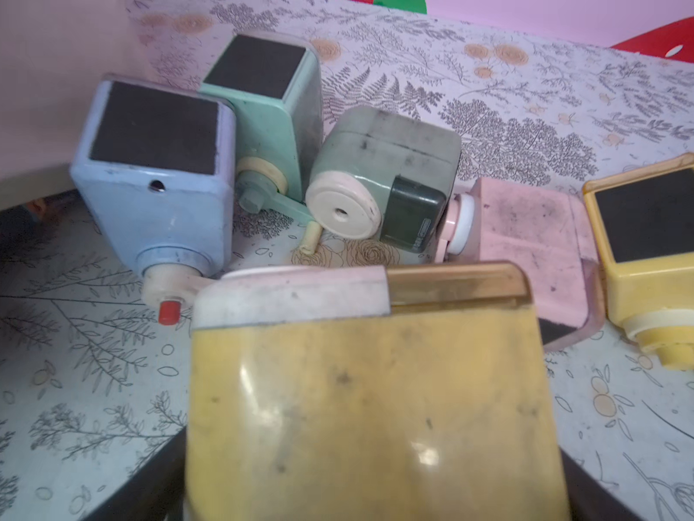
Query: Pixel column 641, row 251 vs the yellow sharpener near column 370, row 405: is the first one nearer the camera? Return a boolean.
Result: False
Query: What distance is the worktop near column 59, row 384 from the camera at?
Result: 15.9 cm.
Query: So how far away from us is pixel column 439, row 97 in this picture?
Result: 28.5 cm.
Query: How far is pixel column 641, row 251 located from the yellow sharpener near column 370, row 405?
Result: 16.8 cm.
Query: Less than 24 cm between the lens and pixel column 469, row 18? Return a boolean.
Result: False
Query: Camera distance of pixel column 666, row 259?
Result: 13.1 cm.
